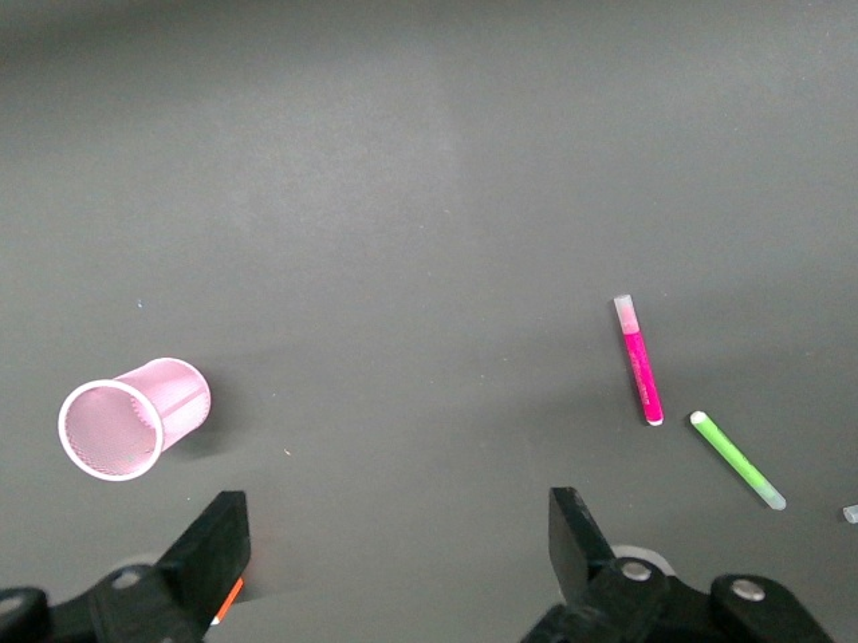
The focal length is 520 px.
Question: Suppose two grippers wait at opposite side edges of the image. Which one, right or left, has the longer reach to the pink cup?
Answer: right

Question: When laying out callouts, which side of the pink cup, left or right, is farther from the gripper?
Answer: left

